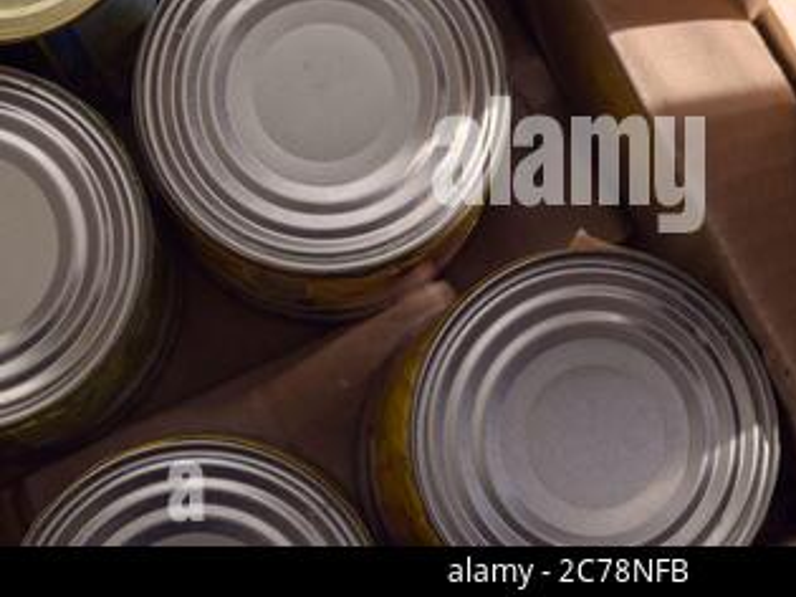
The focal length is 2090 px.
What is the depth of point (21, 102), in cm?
42.2
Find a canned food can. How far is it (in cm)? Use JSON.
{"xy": [577, 413], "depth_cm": 42.5}
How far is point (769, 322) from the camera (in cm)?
42.3
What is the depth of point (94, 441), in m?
0.46
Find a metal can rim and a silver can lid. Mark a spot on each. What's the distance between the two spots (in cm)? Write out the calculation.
Metal can rim: pixel (241, 216), depth ≈ 42.0 cm
Silver can lid: pixel (322, 92), depth ≈ 43.4 cm
Difference in the image plane ≈ 2.9 cm
Depth difference = 43.4 − 42.0 = 1.4 cm
Straight-line distance = √(difference in the image plane² + depth difference²) = √(2.9² + 1.4²) = 3.2 cm
